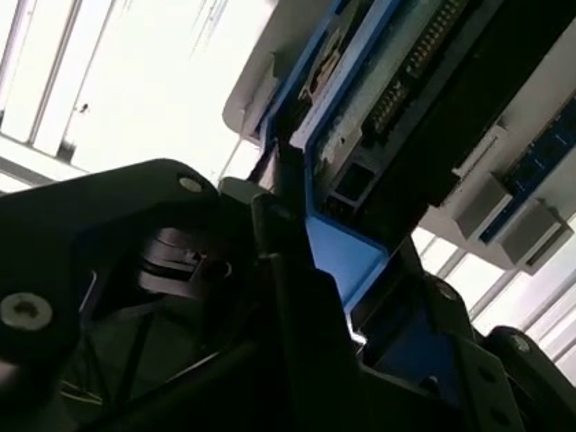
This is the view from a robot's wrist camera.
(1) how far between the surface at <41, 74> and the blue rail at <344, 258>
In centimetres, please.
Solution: 22.9 centimeters or so.
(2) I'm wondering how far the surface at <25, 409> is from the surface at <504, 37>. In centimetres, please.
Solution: Best guess: 10.5 centimeters.
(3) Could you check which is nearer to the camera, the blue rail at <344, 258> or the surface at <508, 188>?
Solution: The blue rail at <344, 258>.
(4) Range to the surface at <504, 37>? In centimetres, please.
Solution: It's about 10.8 centimeters away.
